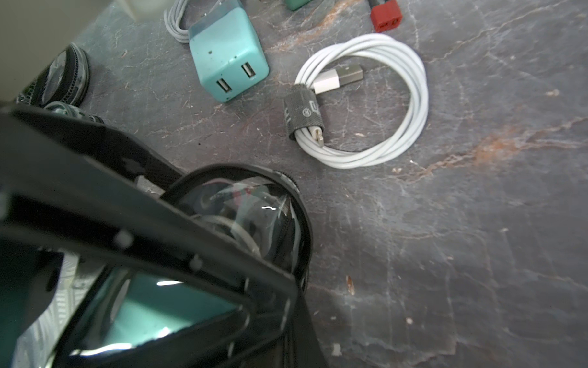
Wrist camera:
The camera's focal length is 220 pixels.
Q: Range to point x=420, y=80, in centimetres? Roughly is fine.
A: Close to 10 cm.
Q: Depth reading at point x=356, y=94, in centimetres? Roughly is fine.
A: The depth is 12 cm.
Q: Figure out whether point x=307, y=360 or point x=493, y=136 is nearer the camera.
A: Point x=307, y=360 is in front.
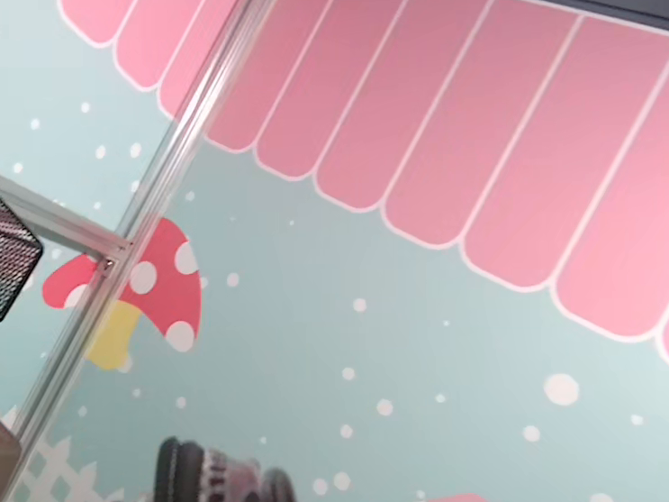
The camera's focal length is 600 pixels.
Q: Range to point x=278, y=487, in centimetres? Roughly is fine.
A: Close to 8 cm.
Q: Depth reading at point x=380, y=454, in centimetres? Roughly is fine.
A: The depth is 73 cm.
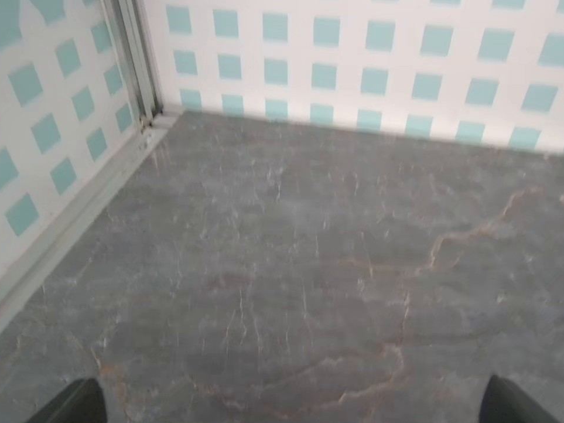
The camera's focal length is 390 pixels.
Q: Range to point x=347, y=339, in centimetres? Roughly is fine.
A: Close to 27 cm.
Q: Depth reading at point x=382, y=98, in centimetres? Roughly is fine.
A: The depth is 47 cm.
